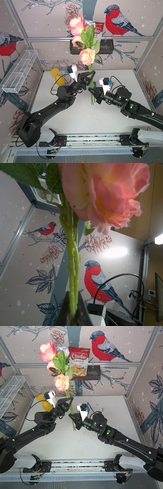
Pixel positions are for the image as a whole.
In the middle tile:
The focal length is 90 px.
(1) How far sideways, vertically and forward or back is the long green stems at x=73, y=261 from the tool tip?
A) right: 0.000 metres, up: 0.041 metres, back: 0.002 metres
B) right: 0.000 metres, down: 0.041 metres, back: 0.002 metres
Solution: A)
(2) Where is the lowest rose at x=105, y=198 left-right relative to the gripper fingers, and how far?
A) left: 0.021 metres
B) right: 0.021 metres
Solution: B)
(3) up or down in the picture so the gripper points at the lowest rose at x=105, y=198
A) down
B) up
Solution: B)
